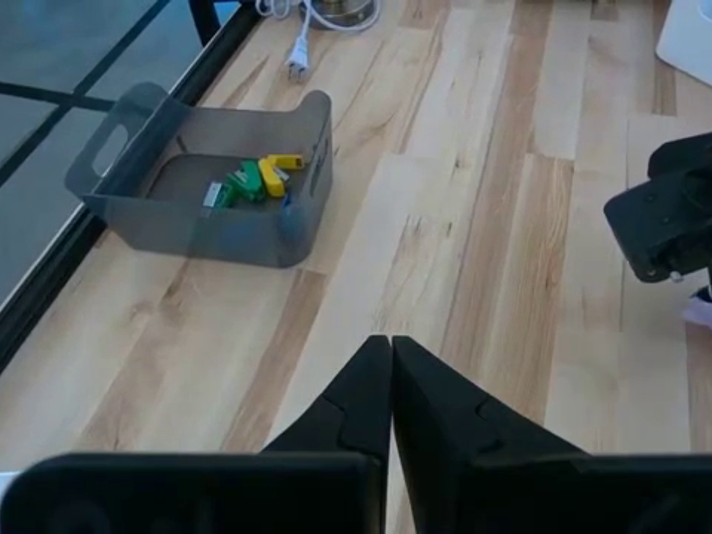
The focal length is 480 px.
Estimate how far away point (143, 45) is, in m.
2.214
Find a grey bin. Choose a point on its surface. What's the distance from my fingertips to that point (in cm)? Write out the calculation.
Where the fingertips would meet: at (391, 355), depth: about 11.0 cm
Grey bin: at (190, 143), depth: about 48.8 cm
Forward = object depth - fingertip depth = 48.8 - 11.0 = 37.8 cm
Right of the fingertips: about -16.9 cm
Down from the fingertips: about -15.0 cm
Total distance = sqrt(forward^2 + right^2 + down^2) = sqrt(37.8^2 + (-16.9)^2 + (-15.0)^2) = 44.0 cm
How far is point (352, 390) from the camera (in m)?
0.076
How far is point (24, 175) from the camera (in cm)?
179.9
